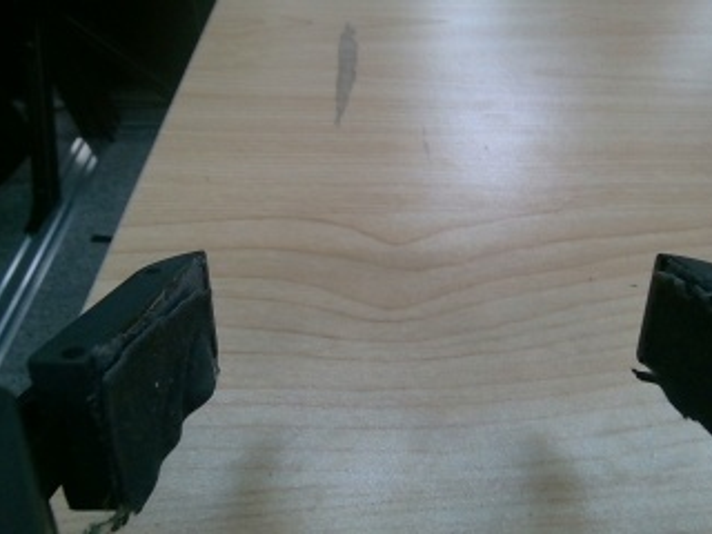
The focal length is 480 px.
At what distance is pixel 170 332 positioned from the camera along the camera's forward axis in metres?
0.08

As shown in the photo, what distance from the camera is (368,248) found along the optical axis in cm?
15.3

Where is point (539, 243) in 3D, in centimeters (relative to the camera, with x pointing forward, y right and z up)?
(15.3, 5.9, 0.8)

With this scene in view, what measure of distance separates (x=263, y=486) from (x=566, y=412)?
0.244 feet

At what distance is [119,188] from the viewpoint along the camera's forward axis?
1.27 meters

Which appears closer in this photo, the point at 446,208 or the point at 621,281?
the point at 621,281

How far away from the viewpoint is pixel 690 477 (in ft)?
0.35

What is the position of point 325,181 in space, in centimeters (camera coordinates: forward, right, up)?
(17.3, -1.1, 3.1)

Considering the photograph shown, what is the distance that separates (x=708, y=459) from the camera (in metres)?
0.11

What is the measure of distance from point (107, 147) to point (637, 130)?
146.4cm

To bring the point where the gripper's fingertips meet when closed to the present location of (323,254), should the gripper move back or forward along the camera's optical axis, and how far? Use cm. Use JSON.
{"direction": "forward", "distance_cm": 3.9}

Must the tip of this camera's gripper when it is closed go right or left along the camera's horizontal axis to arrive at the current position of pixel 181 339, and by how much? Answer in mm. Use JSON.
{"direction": "left", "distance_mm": 44}

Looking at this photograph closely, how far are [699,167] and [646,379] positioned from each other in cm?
10.2

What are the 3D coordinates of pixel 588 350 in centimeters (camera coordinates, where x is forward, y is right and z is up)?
(12.8, 6.3, -2.3)

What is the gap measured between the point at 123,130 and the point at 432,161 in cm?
147.9

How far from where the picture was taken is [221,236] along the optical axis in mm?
157

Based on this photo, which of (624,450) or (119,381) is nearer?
(119,381)

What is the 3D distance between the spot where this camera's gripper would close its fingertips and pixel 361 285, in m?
0.03

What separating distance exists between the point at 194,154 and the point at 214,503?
12.6cm

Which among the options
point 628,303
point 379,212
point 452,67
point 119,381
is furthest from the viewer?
point 452,67

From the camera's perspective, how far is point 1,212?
3.905 feet

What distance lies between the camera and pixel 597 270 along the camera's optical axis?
0.14 m

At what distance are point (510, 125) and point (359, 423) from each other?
0.14m

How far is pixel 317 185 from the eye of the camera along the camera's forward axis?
0.17 metres

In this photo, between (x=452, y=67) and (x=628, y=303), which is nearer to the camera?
(x=628, y=303)

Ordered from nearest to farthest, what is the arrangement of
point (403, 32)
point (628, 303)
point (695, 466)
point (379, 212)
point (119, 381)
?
point (119, 381) → point (695, 466) → point (628, 303) → point (379, 212) → point (403, 32)

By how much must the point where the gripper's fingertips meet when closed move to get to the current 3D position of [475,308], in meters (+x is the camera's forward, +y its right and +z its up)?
(0.024, 0.019, -0.004)
